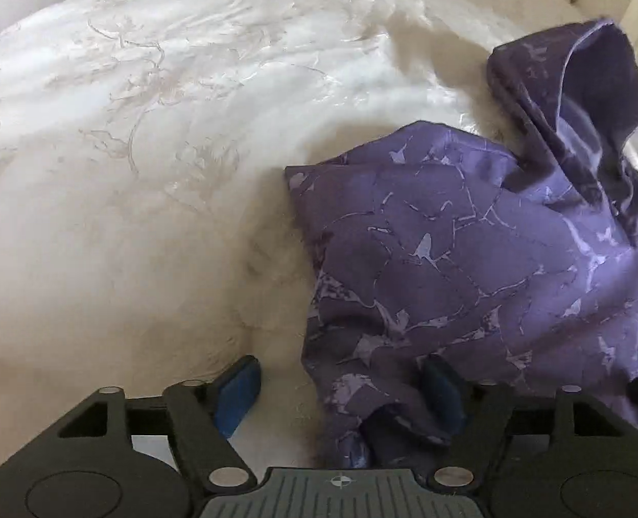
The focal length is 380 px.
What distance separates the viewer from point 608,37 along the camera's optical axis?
27.5cm

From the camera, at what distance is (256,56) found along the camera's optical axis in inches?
10.07

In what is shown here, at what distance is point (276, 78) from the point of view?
242 millimetres

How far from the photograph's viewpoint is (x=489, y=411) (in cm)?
7.9

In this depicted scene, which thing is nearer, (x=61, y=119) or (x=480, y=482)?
(x=480, y=482)

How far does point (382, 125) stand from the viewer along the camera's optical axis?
0.767ft

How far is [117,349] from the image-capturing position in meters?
0.124

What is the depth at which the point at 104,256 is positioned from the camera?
0.468 feet

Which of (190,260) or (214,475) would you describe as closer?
(214,475)

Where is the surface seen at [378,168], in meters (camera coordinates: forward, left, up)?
(0.171, -0.027, 0.042)

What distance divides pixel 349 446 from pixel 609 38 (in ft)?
1.546

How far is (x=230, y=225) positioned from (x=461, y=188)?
0.108 metres

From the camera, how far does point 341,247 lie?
155 millimetres

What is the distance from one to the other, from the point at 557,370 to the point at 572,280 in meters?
0.052

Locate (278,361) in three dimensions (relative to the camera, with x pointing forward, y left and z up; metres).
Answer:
(0.138, 0.015, -0.038)

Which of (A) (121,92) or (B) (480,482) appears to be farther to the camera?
(A) (121,92)

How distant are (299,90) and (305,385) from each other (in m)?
0.190

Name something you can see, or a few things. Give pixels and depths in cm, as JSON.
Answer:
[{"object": "white bedspread", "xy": [139, 141], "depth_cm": 18.5}, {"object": "purple patterned hooded jacket", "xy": [472, 269], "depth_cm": 15.9}]
